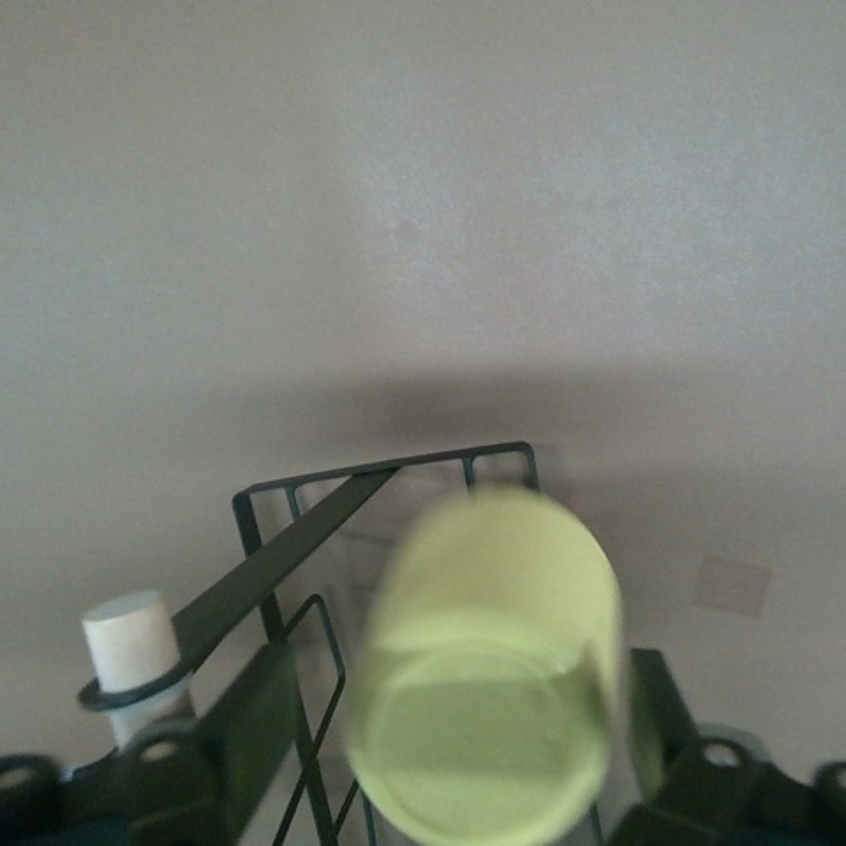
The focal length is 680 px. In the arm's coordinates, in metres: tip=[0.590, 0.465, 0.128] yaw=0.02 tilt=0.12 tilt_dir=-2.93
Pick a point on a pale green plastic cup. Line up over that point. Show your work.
Pale green plastic cup: at (482, 691)
Spot straight below the gripper: (467, 673)
Gap right in the image ≈ 0.007 m
Gap up in the image ≈ 0.006 m (measured in the arm's xy plane; from this camera angle, the point appears below the landing spot)
Image right, in the arm's axes = (cos(yaw), sin(yaw)) = (cos(0.02), sin(0.02)) = (1.000, 0.020)
Image up, in the arm's axes = (-sin(yaw), cos(yaw)) = (-0.020, 1.000)
Move = gap right × image right + gap up × image up = 0.007 × (1.000, 0.020) + 0.006 × (-0.020, 1.000) = (0.007, 0.006) m
New position = tip + move = (0.590, 0.465) + (0.007, 0.006) = (0.597, 0.471) m
Length of the move = √(0.007² + 0.006²) = 0.009 m
Already lined up (within 0.02 m)? 0.009 < 0.02, so yes
